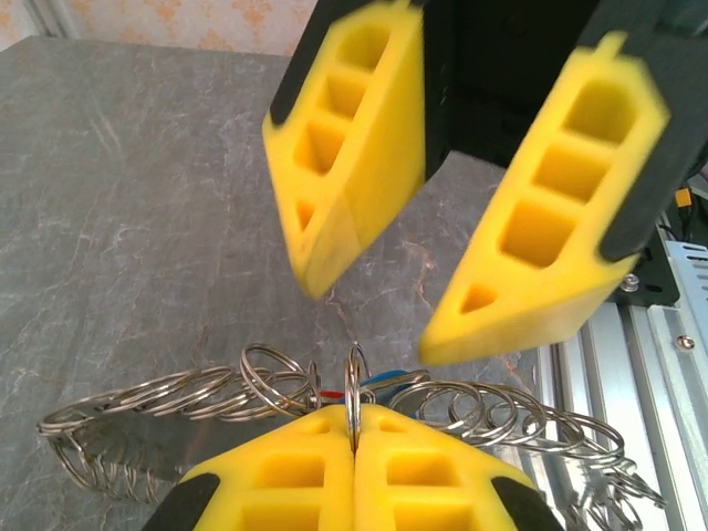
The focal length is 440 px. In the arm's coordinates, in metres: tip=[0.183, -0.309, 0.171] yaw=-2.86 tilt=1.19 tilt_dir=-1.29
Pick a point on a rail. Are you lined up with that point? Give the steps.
Rail: at (664, 366)
Spot straight below the gripper: below the picture
Error right in the picture ~ 0.198 m
Error up in the picture ~ 0.103 m
Picture right, in the arm's axes = (cos(yaw), sin(yaw)) = (cos(-2.86), sin(-2.86)) = (-0.961, -0.278)
Picture up, in the arm's axes = (-sin(yaw), cos(yaw)) = (0.278, -0.961)
Move = error right * picture right + error up * picture up = 0.198 * (-0.961, -0.278) + 0.103 * (0.278, -0.961) = (-0.162, -0.154) m
Target = tip + move = (0.183, -0.309) + (-0.162, -0.154) = (0.021, -0.463) m
Length of the move = sqrt((-0.162)**2 + (-0.154)**2) = 0.224 m
Lined up (within 0.02 m)? 0.224 >= 0.02, so no
